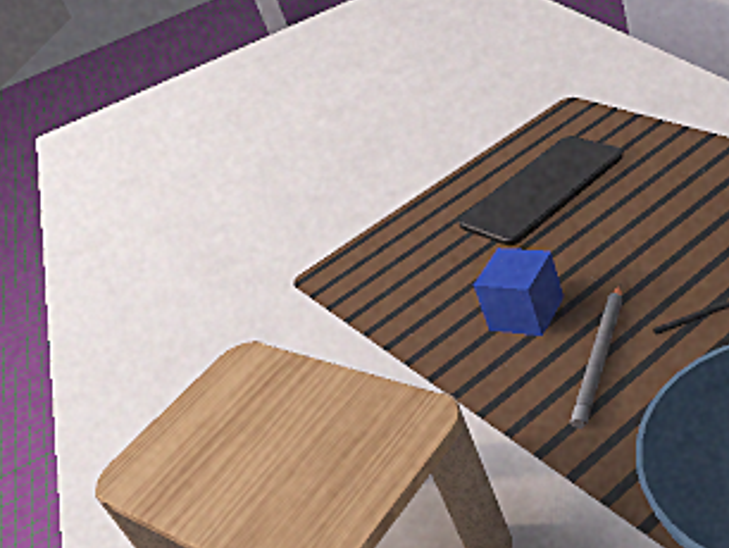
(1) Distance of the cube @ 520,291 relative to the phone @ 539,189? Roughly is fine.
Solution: Roughly 7 inches.
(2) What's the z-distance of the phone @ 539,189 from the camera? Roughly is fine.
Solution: About 31 inches.
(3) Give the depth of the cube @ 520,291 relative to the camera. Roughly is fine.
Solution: Close to 25 inches.
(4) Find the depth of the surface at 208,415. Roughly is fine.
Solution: Close to 21 inches.
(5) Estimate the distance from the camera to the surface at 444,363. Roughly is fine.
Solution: That's 26 inches.
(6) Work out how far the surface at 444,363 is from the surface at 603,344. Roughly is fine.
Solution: That's roughly 5 inches.
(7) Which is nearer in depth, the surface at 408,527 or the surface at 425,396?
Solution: The surface at 425,396 sits closer.
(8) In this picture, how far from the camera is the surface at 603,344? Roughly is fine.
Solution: It's roughly 24 inches from the lens.
